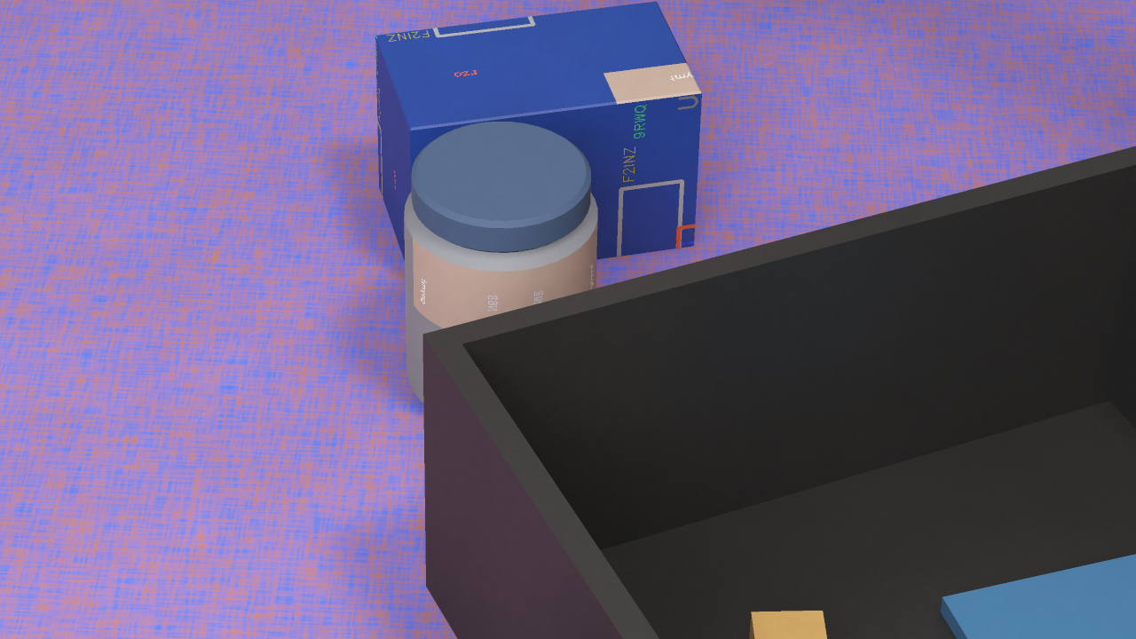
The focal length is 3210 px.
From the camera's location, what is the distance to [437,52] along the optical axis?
1.326m

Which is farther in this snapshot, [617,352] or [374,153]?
[374,153]

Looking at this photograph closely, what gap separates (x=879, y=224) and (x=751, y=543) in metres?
0.133

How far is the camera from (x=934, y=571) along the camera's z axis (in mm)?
1197

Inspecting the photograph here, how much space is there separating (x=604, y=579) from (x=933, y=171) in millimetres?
436

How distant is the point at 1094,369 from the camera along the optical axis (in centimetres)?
126.2

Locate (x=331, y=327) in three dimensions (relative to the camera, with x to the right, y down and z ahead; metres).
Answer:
(-0.097, 0.003, 1.310)

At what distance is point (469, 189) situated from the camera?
1.211 metres

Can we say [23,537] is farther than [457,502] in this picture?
Yes

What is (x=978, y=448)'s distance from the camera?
125.2 cm

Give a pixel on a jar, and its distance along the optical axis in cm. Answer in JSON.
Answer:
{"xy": [493, 228], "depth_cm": 119.6}

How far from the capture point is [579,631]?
1.036 metres

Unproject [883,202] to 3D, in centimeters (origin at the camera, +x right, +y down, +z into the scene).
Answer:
(13.6, -5.0, 138.4)

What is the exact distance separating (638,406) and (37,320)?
283mm

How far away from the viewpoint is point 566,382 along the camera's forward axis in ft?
3.753

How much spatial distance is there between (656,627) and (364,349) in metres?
0.199

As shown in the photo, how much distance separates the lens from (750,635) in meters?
1.145

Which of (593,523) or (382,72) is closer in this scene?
(593,523)
